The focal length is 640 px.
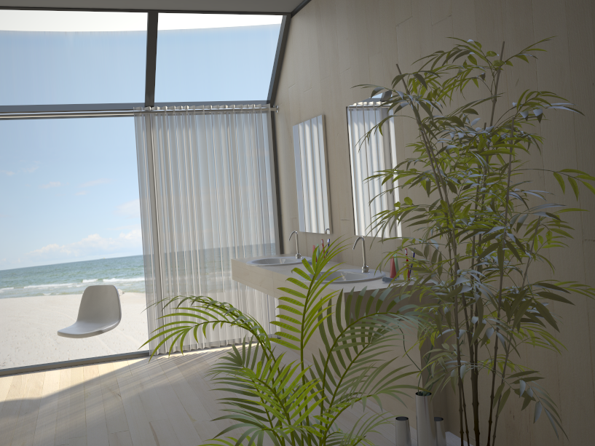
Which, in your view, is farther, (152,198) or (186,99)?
(186,99)

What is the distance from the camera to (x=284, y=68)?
17.8 ft

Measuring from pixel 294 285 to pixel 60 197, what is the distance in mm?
12254

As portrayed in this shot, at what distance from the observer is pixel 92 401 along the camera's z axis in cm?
427

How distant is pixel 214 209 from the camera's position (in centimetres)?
552

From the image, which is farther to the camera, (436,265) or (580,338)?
(436,265)

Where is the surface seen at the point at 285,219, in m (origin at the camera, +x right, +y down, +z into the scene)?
(-0.11, -0.03, 5.73)

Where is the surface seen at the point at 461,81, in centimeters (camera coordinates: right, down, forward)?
(57, -49, 226)

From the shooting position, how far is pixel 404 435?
3.22 metres

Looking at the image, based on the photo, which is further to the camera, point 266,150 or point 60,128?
point 60,128

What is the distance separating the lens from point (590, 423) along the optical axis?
2.47m

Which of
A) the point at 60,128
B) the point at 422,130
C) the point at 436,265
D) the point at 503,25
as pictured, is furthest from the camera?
the point at 60,128

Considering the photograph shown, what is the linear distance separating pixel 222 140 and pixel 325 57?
4.61 ft

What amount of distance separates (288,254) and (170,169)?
49.1 inches

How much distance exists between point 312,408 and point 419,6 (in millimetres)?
2288

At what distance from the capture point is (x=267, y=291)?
177 inches

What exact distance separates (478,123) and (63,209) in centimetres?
1348

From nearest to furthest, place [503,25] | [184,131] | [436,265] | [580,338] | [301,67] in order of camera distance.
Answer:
1. [580,338]
2. [503,25]
3. [436,265]
4. [301,67]
5. [184,131]

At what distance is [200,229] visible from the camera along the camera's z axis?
216 inches

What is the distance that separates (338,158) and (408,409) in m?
1.76

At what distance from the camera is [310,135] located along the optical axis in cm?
491

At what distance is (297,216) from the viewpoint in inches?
213

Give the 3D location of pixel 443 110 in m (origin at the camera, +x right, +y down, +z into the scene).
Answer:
(0.72, -0.56, 3.21)
